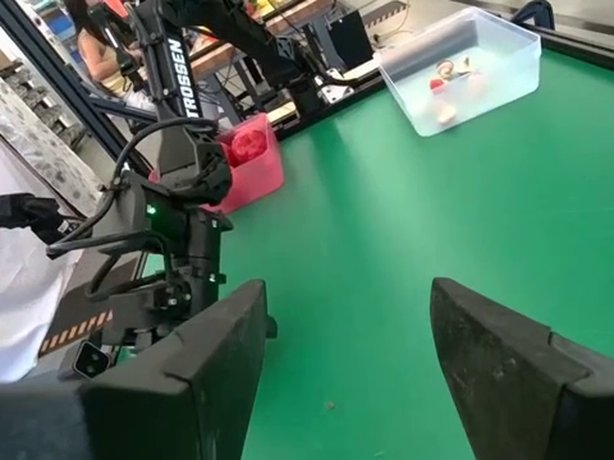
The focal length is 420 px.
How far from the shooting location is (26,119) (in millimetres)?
3255

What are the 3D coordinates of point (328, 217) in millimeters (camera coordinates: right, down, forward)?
(28, -16, 566)

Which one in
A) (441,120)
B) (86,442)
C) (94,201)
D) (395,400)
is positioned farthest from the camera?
(94,201)

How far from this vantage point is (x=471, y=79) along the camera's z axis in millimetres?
552

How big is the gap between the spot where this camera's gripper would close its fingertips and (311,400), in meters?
0.29

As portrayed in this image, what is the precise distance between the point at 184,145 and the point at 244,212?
0.790ft

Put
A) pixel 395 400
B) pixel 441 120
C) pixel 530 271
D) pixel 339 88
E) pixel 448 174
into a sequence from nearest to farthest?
pixel 395 400
pixel 530 271
pixel 448 174
pixel 441 120
pixel 339 88

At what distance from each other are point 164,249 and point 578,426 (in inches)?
14.59

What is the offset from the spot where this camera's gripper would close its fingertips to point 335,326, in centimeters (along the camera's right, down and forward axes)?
(1.8, 7.9, 31.3)

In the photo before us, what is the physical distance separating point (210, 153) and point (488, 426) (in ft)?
1.36

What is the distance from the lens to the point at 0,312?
91.76 inches

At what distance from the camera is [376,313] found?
16.18 inches

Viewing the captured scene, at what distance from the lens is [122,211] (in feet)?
1.22

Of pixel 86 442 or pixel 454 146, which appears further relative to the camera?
pixel 454 146

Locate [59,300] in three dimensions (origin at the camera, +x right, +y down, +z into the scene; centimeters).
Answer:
(-162.2, 46.5, 273.7)

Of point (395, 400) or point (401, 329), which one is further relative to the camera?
point (401, 329)

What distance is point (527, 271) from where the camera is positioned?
37.1 centimetres

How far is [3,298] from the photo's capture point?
239.1 centimetres

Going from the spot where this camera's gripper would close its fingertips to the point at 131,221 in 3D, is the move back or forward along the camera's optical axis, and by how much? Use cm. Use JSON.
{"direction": "forward", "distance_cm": 25.2}

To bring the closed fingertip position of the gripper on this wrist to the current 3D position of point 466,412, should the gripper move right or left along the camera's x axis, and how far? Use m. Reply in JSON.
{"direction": "right", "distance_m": 0.022}

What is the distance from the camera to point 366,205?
21.65 inches

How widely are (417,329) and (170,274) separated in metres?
0.23

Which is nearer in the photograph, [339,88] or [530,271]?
[530,271]

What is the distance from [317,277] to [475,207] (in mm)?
192

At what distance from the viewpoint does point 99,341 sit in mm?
536

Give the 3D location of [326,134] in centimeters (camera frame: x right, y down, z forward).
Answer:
(3.6, -17.3, 76.0)

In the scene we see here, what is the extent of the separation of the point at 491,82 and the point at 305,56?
1.119 feet
